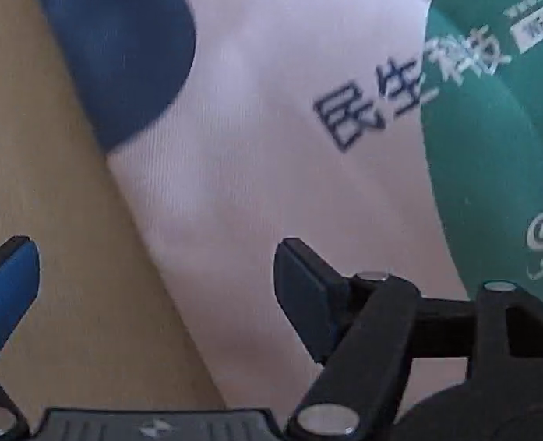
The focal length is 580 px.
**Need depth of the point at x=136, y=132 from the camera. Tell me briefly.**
It's about 19.3 cm away.

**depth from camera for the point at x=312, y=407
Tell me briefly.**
It's 7.1 cm away.

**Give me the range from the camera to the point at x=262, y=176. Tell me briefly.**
Around 19.3 cm.

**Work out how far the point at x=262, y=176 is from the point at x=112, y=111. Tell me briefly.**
~5.6 cm

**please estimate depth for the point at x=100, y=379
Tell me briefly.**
Roughly 16.8 cm from the viewpoint.

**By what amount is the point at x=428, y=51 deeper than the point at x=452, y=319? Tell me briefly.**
Looks like 12.0 cm.

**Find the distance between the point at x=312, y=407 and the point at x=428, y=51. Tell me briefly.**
About 17.9 cm.

